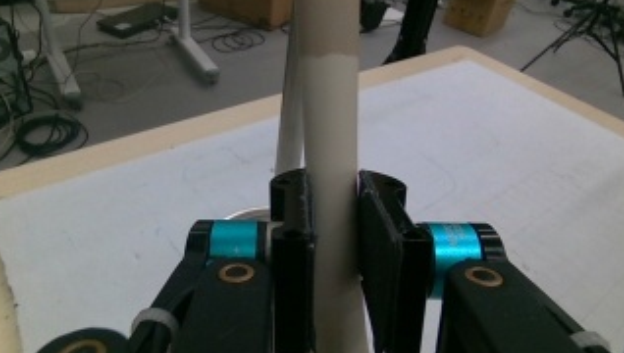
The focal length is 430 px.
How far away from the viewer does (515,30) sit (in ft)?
10.05

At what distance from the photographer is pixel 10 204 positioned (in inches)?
15.64

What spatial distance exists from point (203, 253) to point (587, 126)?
2.484 ft

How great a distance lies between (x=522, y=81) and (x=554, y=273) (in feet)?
1.51

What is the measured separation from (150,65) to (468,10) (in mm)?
2037

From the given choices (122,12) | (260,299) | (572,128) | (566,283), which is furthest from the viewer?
(122,12)

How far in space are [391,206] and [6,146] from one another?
168.0 centimetres

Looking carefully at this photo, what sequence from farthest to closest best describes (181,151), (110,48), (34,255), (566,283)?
(110,48), (181,151), (566,283), (34,255)

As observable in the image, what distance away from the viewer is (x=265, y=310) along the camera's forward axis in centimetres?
6.0

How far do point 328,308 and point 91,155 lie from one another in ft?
1.51

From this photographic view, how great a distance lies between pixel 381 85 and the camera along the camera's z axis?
2.264 feet

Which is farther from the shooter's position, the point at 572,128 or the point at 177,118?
the point at 177,118

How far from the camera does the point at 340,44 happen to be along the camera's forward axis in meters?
0.09

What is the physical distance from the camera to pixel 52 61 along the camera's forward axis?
66.69 inches

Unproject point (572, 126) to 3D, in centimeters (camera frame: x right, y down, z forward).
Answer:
(40.0, -7.7, 67.4)

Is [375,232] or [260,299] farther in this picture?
[375,232]

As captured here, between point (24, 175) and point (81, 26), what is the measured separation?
81.29 inches

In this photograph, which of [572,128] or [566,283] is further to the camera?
[572,128]

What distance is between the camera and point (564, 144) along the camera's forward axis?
0.63 m

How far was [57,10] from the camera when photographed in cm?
221.0

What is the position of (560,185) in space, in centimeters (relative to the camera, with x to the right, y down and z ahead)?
(31.1, 1.1, 54.7)

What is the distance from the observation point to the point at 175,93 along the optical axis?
1795mm

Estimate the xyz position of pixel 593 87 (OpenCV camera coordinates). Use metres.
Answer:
(1.601, -0.507, 2.497)
